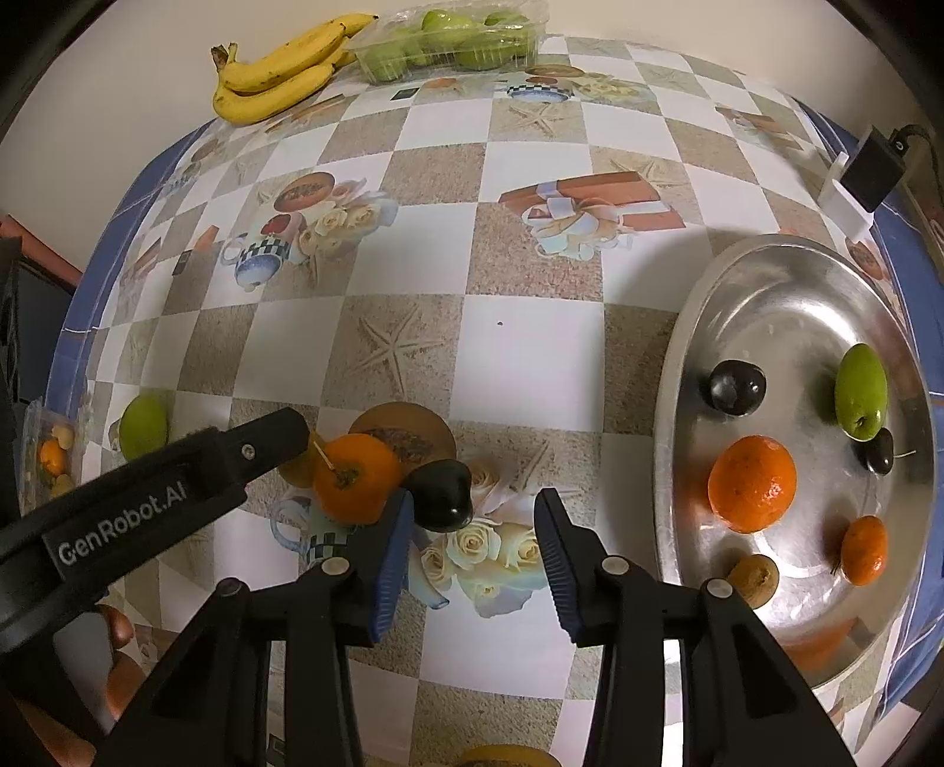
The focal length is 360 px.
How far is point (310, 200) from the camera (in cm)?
20.9
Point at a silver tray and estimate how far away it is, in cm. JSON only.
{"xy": [697, 307], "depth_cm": 11.9}
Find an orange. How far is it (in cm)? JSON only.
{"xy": [355, 478], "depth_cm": 12.8}
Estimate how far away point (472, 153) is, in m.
0.194
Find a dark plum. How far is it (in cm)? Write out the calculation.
Position in the image: (441, 492)
Endpoints: (430, 462), (454, 531)
Apparent size = sqrt((454 - 430)^2 + (531 - 462)^2) = 73 px
Actual size ≈ 2.8 cm
Distance from the camera = focal length * actual size / apparent size = 360 * 2.8 / 73 = 13.8 cm
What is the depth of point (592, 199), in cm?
17.3
